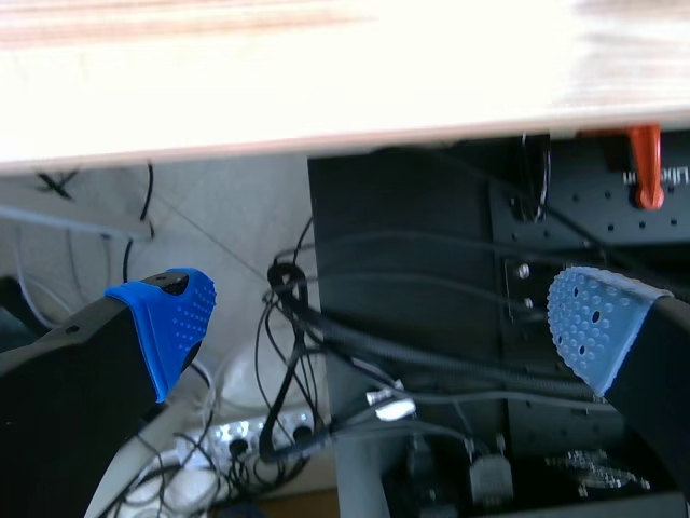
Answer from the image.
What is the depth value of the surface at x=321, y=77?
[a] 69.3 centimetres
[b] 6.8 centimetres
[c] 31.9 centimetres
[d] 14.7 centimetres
[d] 14.7 centimetres
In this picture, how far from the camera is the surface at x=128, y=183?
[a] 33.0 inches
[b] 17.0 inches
[a] 33.0 inches
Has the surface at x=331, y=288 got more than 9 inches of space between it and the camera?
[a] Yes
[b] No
[a] Yes
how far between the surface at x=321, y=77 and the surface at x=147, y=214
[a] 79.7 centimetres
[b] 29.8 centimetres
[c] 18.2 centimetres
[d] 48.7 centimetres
[a] 79.7 centimetres
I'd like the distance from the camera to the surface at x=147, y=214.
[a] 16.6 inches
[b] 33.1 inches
[b] 33.1 inches
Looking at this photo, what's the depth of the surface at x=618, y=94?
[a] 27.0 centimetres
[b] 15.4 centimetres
[b] 15.4 centimetres
